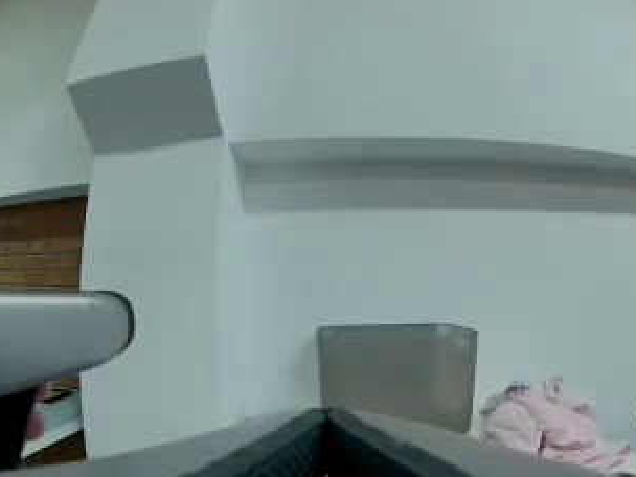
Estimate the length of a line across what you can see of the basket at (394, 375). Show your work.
True size ≈ 33.6 cm
Edge pixels: (318, 370), (473, 379)
Apparent size = sqrt((473 - 318)^2 + (379 - 370)^2) = 155 px
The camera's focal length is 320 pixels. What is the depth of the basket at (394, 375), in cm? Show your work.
Distance from the camera = focal length * true size / apparent size = 320 * 33.6 / 155 = 69.4 cm
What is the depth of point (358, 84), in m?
0.78
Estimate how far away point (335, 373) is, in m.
0.66
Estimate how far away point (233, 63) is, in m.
0.77
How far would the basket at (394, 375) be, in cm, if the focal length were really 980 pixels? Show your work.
Distance from the camera = focal length * true size / apparent size = 980 * 33.6 / 155 = 212.4 cm
